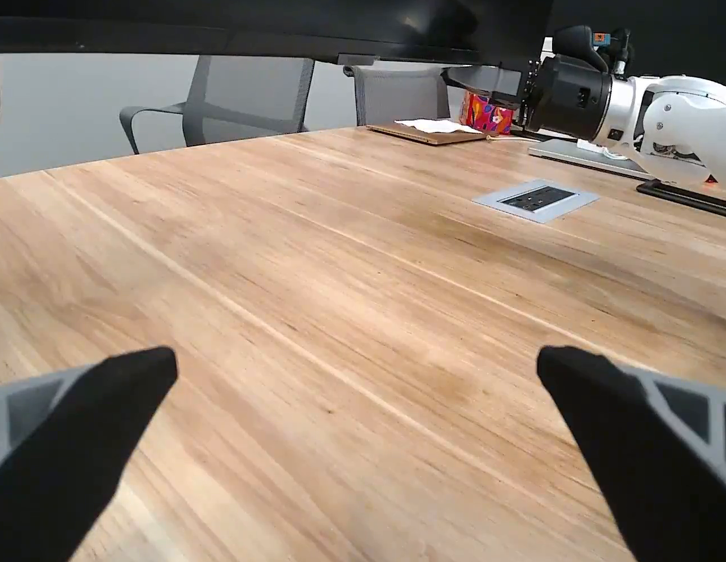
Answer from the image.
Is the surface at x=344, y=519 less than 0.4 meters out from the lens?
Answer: Yes
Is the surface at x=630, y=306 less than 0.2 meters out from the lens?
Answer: No
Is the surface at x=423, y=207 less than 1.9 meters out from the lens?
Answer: Yes
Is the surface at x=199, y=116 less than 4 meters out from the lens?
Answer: Yes
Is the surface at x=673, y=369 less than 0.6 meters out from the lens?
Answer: Yes
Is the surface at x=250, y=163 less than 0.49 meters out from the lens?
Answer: No
